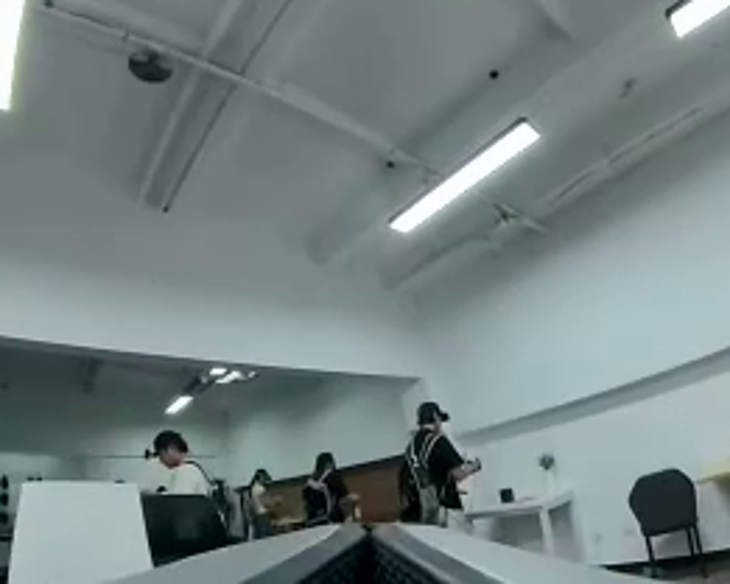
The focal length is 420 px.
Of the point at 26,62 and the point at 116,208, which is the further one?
the point at 116,208

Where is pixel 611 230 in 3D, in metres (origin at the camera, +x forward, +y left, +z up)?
(3.399, -2.177, 0.568)

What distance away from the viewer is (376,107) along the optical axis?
9.778 feet

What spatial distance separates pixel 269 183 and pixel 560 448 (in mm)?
3536

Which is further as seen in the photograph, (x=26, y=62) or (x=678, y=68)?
(x=678, y=68)

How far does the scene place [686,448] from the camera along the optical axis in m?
2.662

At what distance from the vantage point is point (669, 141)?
9.923 ft

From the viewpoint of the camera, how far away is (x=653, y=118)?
9.250 feet

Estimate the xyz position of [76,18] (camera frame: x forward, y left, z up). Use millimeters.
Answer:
(1535, 1309, 1258)

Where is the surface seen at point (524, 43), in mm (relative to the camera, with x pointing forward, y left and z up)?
(2565, -1075, 1723)

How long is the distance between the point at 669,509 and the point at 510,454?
172.3 centimetres

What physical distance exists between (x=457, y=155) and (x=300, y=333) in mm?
2083

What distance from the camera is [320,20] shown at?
7.671 feet

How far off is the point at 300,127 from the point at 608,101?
94.07 inches

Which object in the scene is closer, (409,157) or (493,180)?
(409,157)

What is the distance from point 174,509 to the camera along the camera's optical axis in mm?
1150

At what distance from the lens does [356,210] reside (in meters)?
3.941

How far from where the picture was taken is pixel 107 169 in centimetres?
312.1

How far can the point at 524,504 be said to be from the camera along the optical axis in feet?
10.585

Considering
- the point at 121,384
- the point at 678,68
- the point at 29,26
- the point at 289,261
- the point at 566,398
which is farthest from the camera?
the point at 121,384

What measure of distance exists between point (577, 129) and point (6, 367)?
22.933ft

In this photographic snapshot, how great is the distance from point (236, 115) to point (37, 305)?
73.99 inches

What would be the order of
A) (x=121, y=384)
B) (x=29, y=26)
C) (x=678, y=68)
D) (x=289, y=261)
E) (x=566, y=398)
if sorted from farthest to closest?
(x=121, y=384) → (x=289, y=261) → (x=566, y=398) → (x=678, y=68) → (x=29, y=26)
